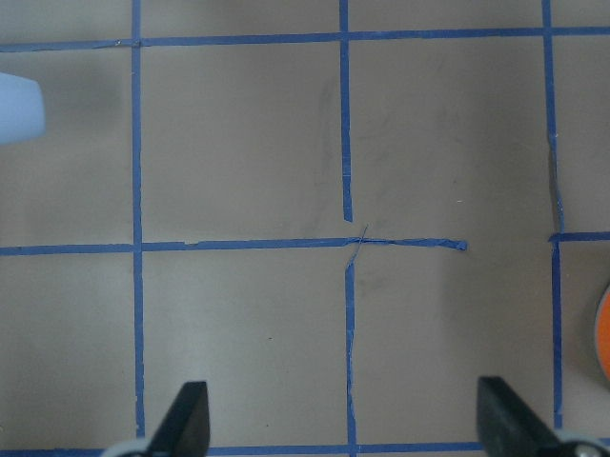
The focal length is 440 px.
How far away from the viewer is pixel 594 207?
19.97 inches

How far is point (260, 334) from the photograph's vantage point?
20.06 inches

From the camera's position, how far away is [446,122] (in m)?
0.509

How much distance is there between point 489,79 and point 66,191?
19.94 inches

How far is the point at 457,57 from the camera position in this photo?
0.510 meters

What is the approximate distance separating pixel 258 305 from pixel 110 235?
19.0 cm

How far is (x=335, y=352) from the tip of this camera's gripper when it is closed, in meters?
0.359

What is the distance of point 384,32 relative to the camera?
511 millimetres

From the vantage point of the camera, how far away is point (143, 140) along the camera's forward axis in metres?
0.512

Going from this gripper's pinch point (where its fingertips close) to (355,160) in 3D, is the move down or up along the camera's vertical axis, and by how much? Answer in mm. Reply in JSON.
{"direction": "up", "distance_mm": 138}

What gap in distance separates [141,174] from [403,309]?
34.0 cm

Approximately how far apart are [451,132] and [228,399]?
0.400 meters

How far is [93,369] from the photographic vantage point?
511mm

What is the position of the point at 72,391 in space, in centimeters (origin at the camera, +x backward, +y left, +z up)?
(-51.1, 27.0, -18.8)

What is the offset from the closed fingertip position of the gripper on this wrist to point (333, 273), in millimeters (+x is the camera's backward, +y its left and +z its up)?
(-349, -19, 8)

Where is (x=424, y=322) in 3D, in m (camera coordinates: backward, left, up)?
(-0.508, -0.136, -0.106)

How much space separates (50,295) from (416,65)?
0.501 metres

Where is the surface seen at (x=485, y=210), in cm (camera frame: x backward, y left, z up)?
(-50.8, -20.6, 2.2)

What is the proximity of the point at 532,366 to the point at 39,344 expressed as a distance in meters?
0.569

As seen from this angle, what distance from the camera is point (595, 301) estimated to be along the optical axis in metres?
0.506

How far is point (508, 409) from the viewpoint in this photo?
4.85 inches

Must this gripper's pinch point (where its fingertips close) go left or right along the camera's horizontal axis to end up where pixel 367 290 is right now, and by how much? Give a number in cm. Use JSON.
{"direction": "right", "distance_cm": 5.8}
